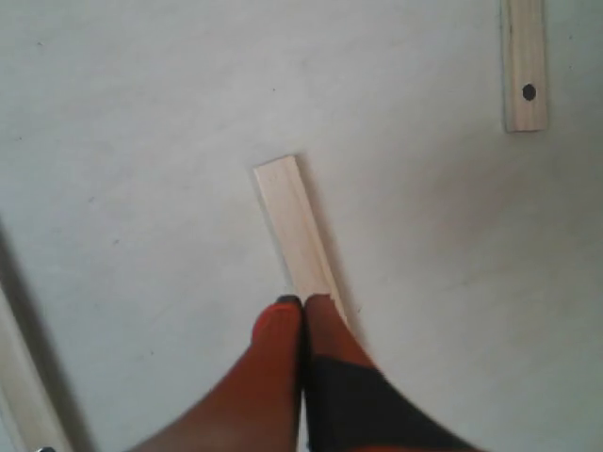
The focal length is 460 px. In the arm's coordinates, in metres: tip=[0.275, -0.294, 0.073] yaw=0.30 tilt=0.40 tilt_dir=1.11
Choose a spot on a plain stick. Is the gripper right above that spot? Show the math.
Plain stick: at (294, 220)
Going straight down, the gripper lands at: (252, 268)
Error right in the image ≈ 0.018 m
Error up in the image ≈ 0.020 m
Image right, in the arm's axes = (cos(yaw), sin(yaw)) = (cos(0.30), sin(0.30)) = (0.955, 0.296)
Image up, in the arm's axes = (-sin(yaw), cos(yaw)) = (-0.296, 0.955)
Move = error right · image right + error up · image up = 0.018 · (0.955, 0.296) + 0.020 · (-0.296, 0.955) = (0.011, 0.024) m
Goal = tip + move = (0.275, -0.294) + (0.011, 0.024) = (0.286, -0.270) m
Length of the move = √(0.011² + 0.024²) = 0.026 m
Lined up (within 0.02 m)? 0.026 ≥ 0.02, so no
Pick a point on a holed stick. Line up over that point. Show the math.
Holed stick: at (524, 56)
Going straight down, the gripper lands at: (252, 268)
Error right in the image ≈ 0.123 m
Error up in the image ≈ 0.092 m
Image right, in the arm's axes = (cos(yaw), sin(yaw)) = (cos(0.30), sin(0.30)) = (0.955, 0.296)
Image up, in the arm's axes = (-sin(yaw), cos(yaw)) = (-0.296, 0.955)
Move = error right · image right + error up · image up = 0.123 · (0.955, 0.296) + 0.092 · (-0.296, 0.955) = (0.090, 0.124) m
Goal = tip + move = (0.275, -0.294) + (0.090, 0.124) = (0.365, -0.170) m
Length of the move = √(0.090² + 0.124²) = 0.153 m
Already lined up (within 0.02 m)? 0.153 ≥ 0.02, so no
